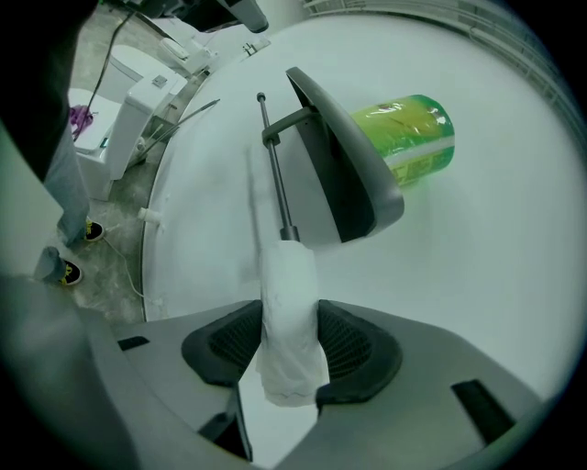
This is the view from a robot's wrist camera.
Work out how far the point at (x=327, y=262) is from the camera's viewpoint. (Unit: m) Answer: It's roughly 0.175 m from the lens.
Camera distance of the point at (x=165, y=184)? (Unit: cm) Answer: The point at (x=165, y=184) sits about 55.3 cm away.
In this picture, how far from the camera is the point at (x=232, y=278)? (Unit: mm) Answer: That's 236 mm.
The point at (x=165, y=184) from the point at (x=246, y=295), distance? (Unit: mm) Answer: About 756 mm apart.
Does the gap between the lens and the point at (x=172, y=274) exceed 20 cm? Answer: yes
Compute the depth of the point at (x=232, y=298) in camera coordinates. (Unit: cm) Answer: It's about 22.8 cm away.
